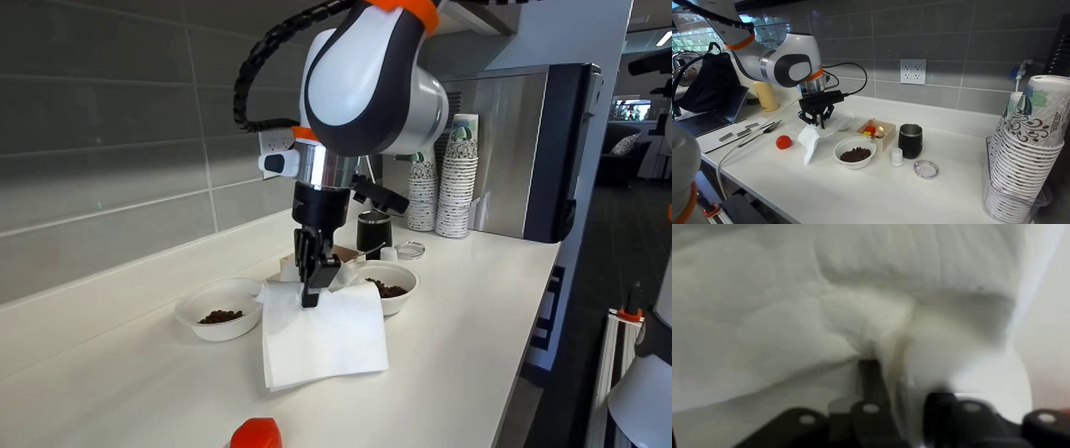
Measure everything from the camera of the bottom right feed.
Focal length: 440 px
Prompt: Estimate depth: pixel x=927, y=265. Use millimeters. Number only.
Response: 162

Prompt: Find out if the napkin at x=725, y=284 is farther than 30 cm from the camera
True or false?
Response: false

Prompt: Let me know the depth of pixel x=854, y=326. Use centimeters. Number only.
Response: 16.8

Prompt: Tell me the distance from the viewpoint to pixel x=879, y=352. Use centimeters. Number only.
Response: 16.6

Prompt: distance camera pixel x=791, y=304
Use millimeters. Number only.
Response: 168

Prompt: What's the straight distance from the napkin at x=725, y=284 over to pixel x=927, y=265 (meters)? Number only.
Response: 0.076

